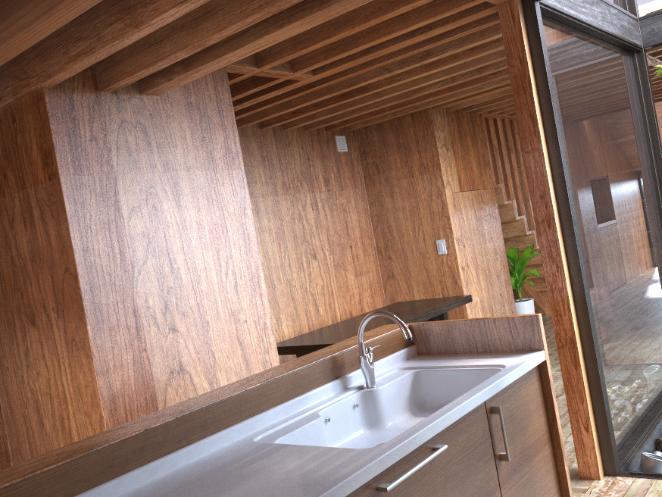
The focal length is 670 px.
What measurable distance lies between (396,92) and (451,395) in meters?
2.88

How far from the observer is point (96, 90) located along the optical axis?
9.02 feet

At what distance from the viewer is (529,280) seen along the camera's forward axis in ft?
25.5

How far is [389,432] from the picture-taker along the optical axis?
7.57 ft

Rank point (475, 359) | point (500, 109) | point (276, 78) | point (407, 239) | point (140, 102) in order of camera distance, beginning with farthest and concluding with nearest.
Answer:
point (500, 109), point (407, 239), point (276, 78), point (140, 102), point (475, 359)

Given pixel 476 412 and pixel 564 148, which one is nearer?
pixel 476 412

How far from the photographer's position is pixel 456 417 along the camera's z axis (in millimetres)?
1895

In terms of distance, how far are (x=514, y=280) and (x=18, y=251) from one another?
5180mm

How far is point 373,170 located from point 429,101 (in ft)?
2.99

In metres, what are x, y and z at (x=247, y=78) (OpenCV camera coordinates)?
(-0.50, -1.01, 3.99)

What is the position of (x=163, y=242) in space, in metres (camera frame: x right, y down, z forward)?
(-0.72, -0.03, 2.91)

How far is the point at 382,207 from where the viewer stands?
20.4 ft

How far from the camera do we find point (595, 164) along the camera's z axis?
375 cm

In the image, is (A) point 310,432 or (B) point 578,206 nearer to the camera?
(A) point 310,432

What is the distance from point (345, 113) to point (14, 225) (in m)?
3.16

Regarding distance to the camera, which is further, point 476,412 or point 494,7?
point 494,7

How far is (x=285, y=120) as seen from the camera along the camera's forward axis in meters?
5.13

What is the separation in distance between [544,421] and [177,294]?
5.19ft

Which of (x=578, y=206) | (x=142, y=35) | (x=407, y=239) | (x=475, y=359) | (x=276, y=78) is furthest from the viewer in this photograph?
(x=407, y=239)

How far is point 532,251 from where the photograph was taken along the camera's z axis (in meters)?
7.41

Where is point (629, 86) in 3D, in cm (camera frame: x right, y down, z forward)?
(203, -110, 455)

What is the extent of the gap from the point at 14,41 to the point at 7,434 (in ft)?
6.18

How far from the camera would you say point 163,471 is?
177 centimetres
